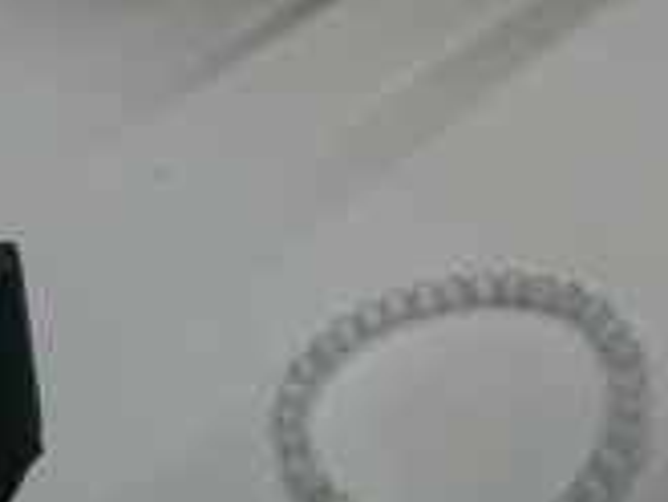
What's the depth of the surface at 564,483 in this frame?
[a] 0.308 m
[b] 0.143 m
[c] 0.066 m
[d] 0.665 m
[b] 0.143 m
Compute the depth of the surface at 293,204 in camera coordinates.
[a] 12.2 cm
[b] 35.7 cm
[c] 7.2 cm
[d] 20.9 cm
[d] 20.9 cm
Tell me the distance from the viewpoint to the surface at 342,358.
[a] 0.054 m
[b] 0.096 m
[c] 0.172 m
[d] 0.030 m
[c] 0.172 m
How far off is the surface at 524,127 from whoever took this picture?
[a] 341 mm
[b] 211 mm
[b] 211 mm
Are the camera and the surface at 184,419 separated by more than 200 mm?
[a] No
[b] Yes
[a] No
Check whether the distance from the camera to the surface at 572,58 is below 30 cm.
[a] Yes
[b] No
[a] Yes
